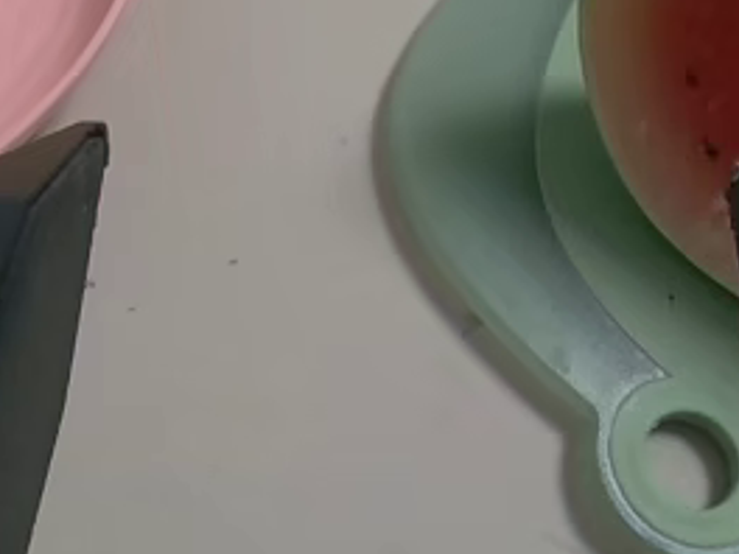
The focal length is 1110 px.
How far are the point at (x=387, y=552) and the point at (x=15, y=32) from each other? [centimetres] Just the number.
14.3
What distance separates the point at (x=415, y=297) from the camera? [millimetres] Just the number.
235
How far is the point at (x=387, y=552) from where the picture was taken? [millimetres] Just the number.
213
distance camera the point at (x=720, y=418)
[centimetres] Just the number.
22.1
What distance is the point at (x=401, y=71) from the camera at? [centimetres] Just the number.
25.8
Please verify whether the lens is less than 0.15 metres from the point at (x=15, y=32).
nope
